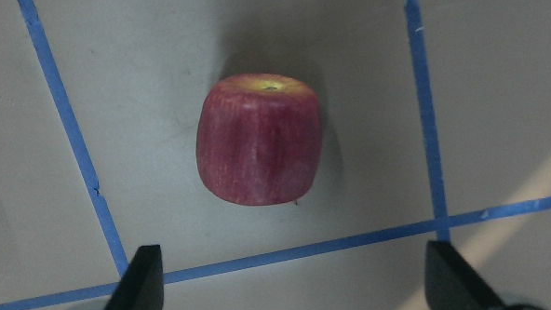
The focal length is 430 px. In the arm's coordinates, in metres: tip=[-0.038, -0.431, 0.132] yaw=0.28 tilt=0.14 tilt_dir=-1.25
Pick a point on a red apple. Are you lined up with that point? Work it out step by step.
Red apple: pixel (260, 123)
Going straight down, the gripper lands at: (280, 171)
Error right in the picture: about -0.010 m
Error up in the picture: about 0.026 m
Picture right, in the arm's axes = (cos(yaw), sin(yaw)) = (cos(0.28), sin(0.28)) = (0.961, 0.276)
Picture up, in the arm's axes = (-sin(yaw), cos(yaw)) = (-0.276, 0.961)
Move = error right * picture right + error up * picture up = -0.010 * (0.961, 0.276) + 0.026 * (-0.276, 0.961) = (-0.017, 0.022) m
Goal = tip + move = (-0.038, -0.431) + (-0.017, 0.022) = (-0.055, -0.409) m
Length of the move = sqrt((-0.017)^2 + 0.022^2) = 0.028 m
Lined up (within 0.02 m)? 0.028 >= 0.02, so no
